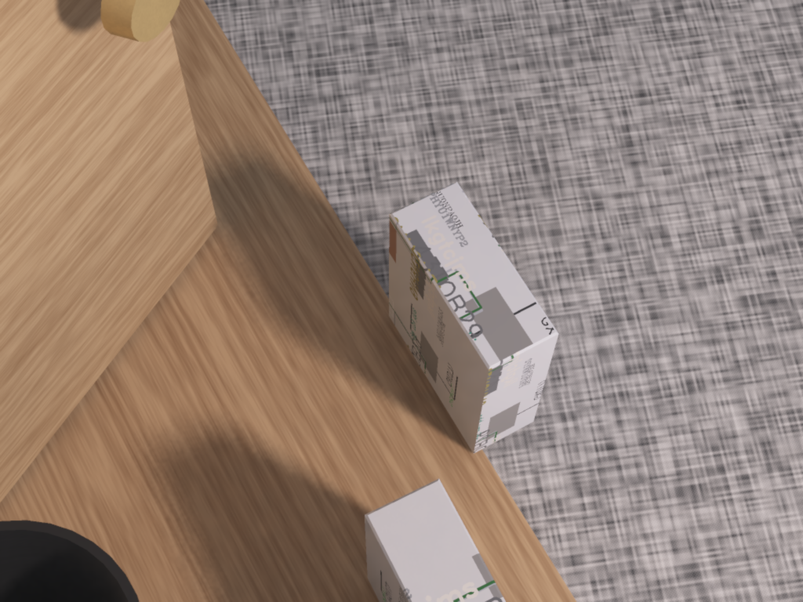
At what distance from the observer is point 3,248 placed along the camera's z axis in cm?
42.2

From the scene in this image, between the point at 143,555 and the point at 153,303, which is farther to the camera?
the point at 153,303

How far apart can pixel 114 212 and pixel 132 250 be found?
0.032 m

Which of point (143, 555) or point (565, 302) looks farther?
point (565, 302)

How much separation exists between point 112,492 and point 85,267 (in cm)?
9.8

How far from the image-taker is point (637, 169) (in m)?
0.592

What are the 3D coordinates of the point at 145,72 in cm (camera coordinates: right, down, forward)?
(-8.7, -7.7, 44.6)

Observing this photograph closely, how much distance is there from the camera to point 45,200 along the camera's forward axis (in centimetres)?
43.0

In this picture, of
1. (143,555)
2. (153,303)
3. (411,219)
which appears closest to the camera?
(411,219)

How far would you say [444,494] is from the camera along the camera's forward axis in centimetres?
43.4

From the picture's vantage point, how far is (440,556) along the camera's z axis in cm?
42.5

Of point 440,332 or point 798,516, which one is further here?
point 798,516

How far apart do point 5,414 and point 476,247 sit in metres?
0.182

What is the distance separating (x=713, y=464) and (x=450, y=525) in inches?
5.94

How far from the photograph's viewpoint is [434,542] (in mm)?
427

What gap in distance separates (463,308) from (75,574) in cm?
15.7

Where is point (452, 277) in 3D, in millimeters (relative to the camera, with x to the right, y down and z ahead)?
(18, -8, 466)

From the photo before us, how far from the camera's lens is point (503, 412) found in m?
0.503

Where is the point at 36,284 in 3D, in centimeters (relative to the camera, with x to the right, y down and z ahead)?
(-12.5, -0.6, 45.3)

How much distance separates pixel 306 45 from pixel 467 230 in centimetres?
18.7

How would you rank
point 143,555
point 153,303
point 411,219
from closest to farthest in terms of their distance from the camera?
1. point 411,219
2. point 143,555
3. point 153,303

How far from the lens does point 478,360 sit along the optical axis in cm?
45.8

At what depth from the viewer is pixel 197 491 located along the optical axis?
0.523m
